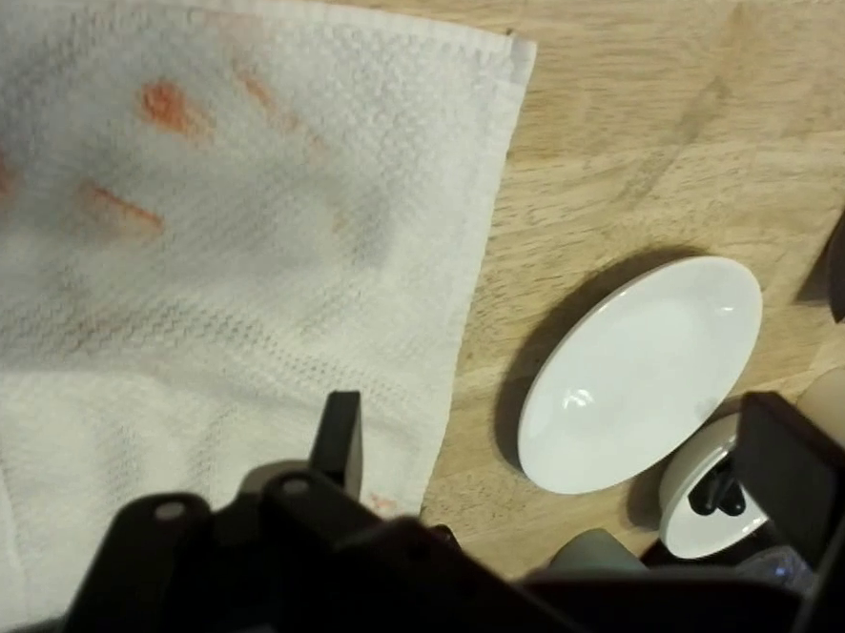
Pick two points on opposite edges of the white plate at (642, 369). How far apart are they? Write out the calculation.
Actual span ≈ 16.8 cm
Edges: (533, 480), (744, 268)
Span in pixels = sqrt((744 - 533)^2 + (480 - 268)^2) = 299 px
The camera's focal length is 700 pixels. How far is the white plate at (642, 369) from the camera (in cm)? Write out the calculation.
Distance from the camera = focal length * actual span / span in pixels = 700 * 16.8 / 299 = 39.3 cm
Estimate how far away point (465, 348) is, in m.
0.349
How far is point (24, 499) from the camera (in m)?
0.279
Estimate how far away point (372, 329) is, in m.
0.310
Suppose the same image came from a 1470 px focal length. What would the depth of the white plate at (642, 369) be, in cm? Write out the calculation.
Distance from the camera = focal length * actual span / span in pixels = 1470 * 16.8 / 299 = 82.6 cm
